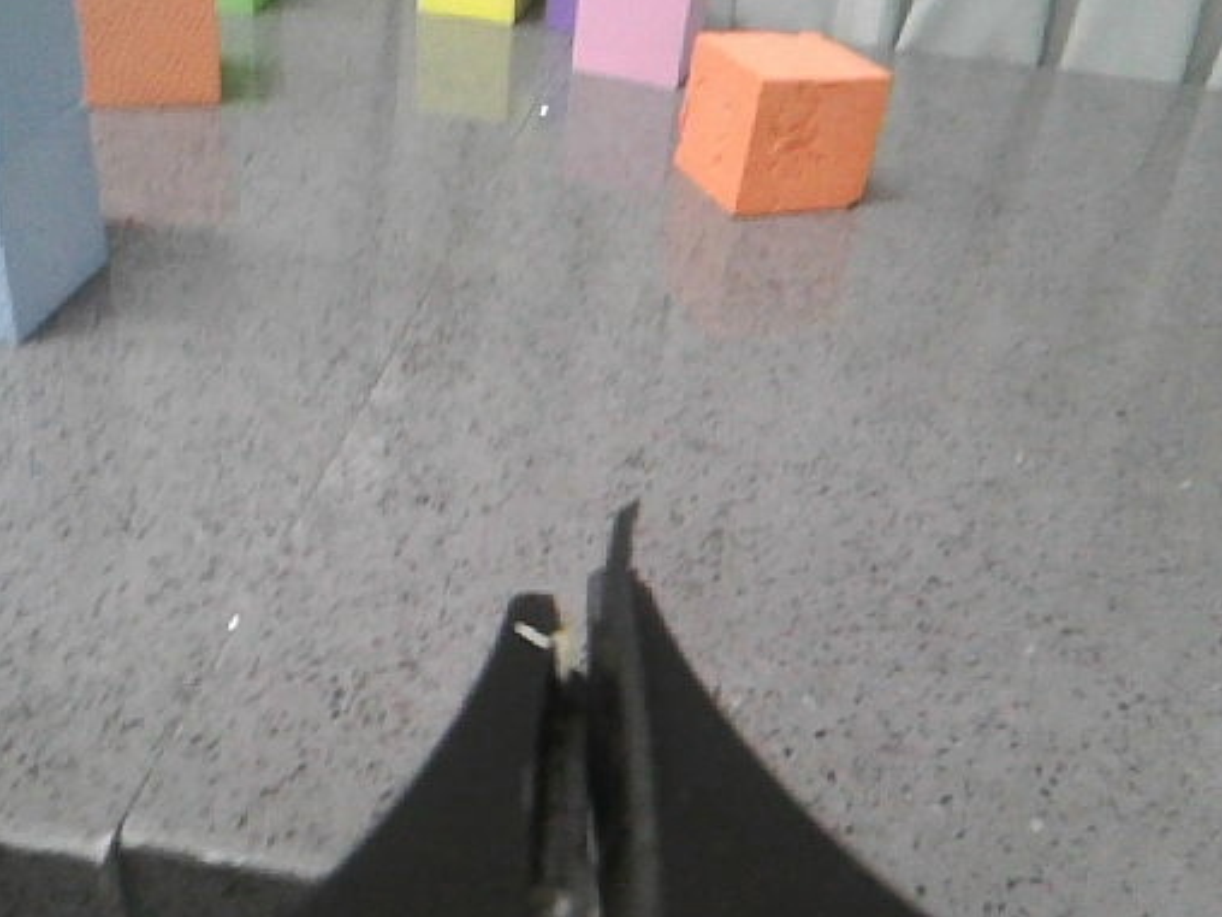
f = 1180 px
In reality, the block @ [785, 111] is 0.084 metres wide.
